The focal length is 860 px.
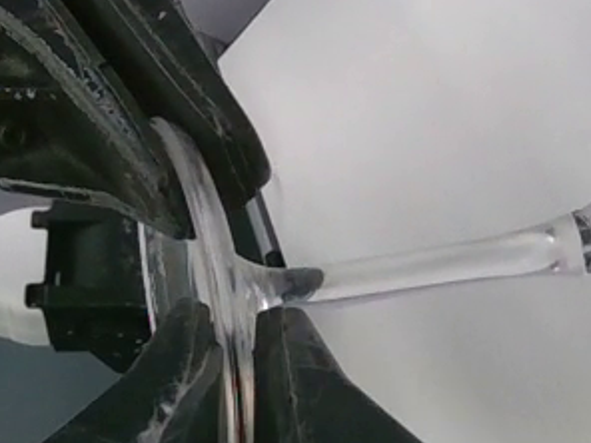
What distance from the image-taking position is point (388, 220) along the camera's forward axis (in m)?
0.506

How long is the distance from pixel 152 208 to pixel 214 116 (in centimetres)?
2.0

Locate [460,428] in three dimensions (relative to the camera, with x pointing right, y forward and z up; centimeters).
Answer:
(8.0, 42.5, -10.1)

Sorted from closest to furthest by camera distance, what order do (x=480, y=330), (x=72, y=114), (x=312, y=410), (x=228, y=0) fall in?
(x=312, y=410) → (x=72, y=114) → (x=480, y=330) → (x=228, y=0)

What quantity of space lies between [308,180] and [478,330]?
0.586 ft

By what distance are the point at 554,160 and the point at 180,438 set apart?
38.2cm

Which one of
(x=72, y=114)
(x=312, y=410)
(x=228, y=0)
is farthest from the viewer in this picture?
(x=228, y=0)

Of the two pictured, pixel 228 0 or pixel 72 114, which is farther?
pixel 228 0

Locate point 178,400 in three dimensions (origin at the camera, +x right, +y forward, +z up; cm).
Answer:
(-1.3, 9.4, -2.0)

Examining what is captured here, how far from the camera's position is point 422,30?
536mm

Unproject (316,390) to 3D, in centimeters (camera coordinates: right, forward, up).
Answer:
(0.2, 9.8, -1.9)

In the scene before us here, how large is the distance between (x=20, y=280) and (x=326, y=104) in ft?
0.786

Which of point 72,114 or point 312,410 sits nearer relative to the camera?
point 312,410

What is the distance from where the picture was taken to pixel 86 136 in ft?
0.551

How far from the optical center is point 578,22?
45.1 centimetres

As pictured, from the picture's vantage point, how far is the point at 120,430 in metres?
0.085

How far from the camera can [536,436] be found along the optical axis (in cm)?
39.5

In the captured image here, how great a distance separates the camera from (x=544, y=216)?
16.89 inches

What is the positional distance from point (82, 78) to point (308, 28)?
1.617ft

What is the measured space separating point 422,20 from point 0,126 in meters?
0.395

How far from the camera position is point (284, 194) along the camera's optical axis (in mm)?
583

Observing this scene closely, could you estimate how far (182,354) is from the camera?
11.0 cm

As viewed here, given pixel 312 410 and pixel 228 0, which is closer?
pixel 312 410
